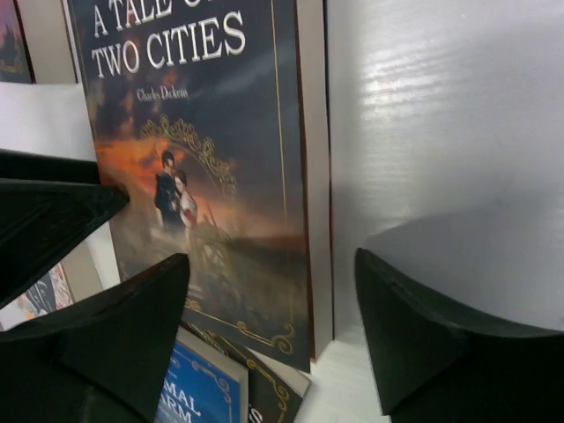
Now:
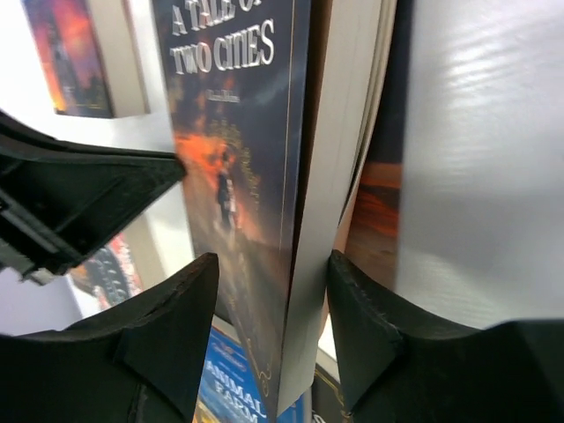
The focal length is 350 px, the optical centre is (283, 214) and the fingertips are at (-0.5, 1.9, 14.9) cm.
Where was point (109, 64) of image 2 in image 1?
[26, 24]
